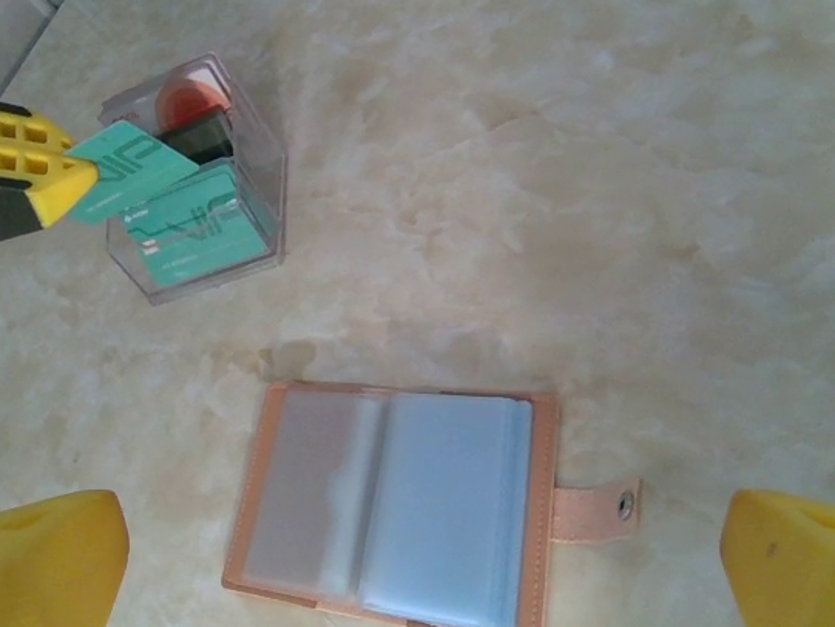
The arm's lateral step to align the jaws with the open card holder at (391, 508) is 0.014 metres to the left.
Looking down the gripper's axis, the fingertips are behind the open card holder at (391, 508) by 0.137 metres.
